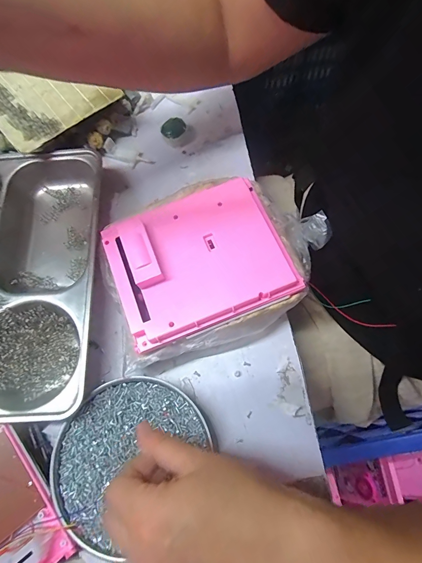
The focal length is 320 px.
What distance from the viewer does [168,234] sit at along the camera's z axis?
304 millimetres

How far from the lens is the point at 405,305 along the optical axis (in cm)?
38.2

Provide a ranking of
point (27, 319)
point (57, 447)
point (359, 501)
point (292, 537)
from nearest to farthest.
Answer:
point (292, 537)
point (57, 447)
point (27, 319)
point (359, 501)

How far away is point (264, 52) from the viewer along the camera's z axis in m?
0.30

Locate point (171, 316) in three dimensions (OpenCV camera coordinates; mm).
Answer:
(-34, 30, 281)

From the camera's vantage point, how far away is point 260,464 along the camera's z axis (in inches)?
11.31

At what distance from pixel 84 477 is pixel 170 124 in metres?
0.39

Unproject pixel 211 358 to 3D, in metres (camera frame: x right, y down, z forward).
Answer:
(0.001, 0.077, 0.324)

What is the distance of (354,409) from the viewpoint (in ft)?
1.24

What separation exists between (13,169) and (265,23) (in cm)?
30.4

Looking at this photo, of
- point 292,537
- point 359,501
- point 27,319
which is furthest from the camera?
point 359,501

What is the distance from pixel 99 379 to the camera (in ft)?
1.05

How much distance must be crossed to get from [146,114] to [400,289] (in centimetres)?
39.1

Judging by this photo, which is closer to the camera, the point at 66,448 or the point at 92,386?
the point at 66,448

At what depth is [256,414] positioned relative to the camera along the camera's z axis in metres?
0.30

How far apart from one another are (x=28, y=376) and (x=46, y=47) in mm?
272

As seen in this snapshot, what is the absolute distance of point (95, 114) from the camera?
1.229 feet

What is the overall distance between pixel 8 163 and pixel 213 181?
23.9 centimetres

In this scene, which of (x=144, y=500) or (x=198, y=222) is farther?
(x=198, y=222)

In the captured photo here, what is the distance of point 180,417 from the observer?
0.966 ft

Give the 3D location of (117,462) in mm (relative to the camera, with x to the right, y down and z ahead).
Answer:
(-81, 157, 282)

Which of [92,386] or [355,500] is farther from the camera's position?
[355,500]

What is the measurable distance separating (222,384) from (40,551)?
19.0 centimetres
